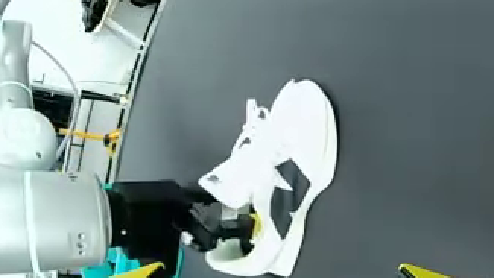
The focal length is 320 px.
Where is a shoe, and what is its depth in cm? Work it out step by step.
Position in the image: (294, 170)
Endpoints: (235, 275), (318, 87)
Size in pixels = sqrt((318 - 235)^2 + (275 - 87)^2) = 206 px
Physical size ≈ 28.8 cm
Depth = focal length * physical size / size in pixels = 320 * 28.8 / 206 = 44.7 cm
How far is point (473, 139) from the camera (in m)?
0.31
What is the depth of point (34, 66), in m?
2.29
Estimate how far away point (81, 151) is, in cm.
295.2
